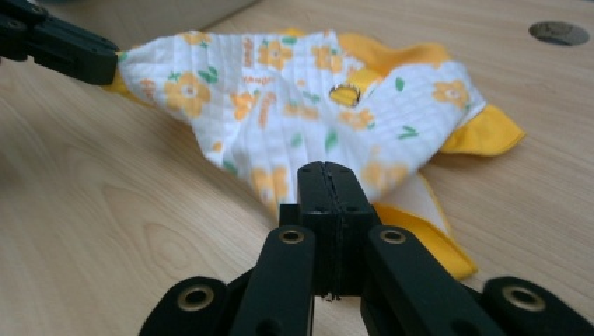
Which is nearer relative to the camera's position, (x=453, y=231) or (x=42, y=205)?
(x=453, y=231)

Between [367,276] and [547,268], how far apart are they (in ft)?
0.478

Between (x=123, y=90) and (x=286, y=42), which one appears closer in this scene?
(x=123, y=90)

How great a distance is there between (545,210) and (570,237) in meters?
0.018

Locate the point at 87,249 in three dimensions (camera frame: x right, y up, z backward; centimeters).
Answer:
(-13.2, -5.2, -19.2)

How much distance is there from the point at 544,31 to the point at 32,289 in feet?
1.544

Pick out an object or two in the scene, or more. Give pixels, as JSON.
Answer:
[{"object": "cloth", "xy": [294, 98]}]

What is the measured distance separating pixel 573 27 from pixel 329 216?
383mm

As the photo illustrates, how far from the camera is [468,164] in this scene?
8.15 inches

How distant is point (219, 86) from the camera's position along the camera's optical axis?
0.657 feet

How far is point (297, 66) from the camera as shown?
25.3 cm

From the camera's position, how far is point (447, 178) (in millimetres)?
201

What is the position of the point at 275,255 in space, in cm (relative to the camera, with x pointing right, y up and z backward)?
(-0.4, -1.8, -6.4)

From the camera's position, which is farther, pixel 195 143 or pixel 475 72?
pixel 475 72

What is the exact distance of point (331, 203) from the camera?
8.2 centimetres

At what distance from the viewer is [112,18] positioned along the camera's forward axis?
0.944 ft

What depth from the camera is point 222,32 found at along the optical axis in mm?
362

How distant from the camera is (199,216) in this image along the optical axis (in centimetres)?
20.0
